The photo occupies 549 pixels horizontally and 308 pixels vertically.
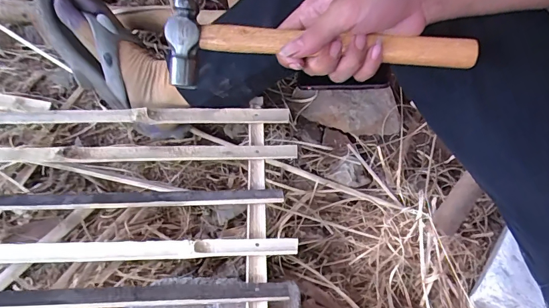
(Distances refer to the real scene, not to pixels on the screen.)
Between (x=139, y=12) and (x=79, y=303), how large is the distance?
48.0cm

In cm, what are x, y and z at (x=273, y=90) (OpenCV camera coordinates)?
(0.1, -11.6, 71.7)

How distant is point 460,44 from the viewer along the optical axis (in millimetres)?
327

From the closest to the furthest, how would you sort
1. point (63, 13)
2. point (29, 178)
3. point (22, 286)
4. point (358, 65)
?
point (358, 65)
point (22, 286)
point (63, 13)
point (29, 178)

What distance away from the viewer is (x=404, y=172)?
2.056 ft

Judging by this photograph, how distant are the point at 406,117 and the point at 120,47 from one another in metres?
0.507

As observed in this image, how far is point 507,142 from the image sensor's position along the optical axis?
36.0 centimetres

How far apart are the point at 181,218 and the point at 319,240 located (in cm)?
21.1

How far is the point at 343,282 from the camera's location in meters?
0.543

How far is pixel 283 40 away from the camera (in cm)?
33.8

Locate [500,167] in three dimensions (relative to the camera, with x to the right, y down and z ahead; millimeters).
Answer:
(230, 13, 369)

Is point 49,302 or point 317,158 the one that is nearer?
point 49,302

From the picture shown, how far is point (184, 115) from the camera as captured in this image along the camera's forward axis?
1.989 feet

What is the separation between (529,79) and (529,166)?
0.279 ft

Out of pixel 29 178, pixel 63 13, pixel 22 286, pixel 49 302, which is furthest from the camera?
pixel 29 178

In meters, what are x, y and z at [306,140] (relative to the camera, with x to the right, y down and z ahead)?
(0.058, -0.023, 0.683)

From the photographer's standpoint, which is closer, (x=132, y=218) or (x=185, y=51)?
(x=185, y=51)

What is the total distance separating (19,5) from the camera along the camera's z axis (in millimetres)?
791

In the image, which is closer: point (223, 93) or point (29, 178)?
point (223, 93)

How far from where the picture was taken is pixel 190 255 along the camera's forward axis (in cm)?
47.1

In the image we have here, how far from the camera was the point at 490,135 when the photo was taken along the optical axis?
0.364 m

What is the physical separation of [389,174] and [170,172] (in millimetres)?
360

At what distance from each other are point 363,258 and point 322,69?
0.329 metres
